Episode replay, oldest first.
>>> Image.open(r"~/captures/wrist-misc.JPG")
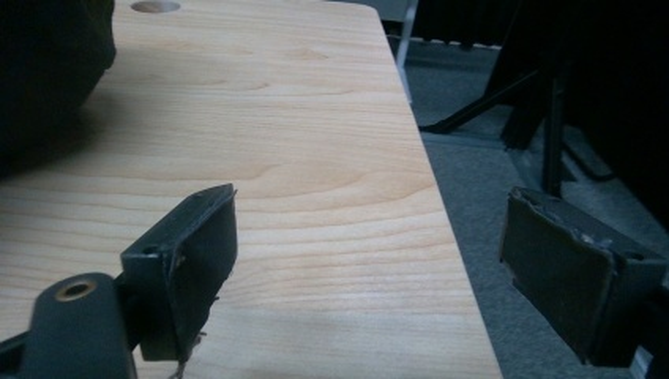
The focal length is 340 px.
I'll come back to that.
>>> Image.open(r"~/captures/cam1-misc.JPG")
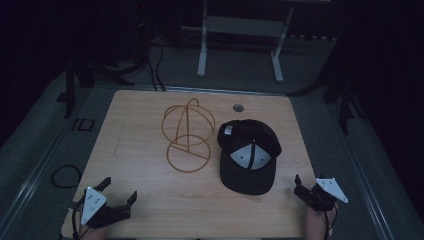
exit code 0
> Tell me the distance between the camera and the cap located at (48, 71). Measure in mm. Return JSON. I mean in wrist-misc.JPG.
{"value_mm": 150}
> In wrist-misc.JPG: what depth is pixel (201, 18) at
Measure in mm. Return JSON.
{"value_mm": 362}
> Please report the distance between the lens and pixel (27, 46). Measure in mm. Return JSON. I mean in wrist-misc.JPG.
{"value_mm": 137}
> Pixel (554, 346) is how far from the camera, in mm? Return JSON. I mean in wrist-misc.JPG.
{"value_mm": 761}
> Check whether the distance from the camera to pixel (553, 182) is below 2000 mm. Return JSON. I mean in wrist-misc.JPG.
{"value": true}
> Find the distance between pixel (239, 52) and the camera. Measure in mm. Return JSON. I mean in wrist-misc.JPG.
{"value_mm": 303}
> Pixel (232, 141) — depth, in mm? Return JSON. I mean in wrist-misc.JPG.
{"value_mm": 206}
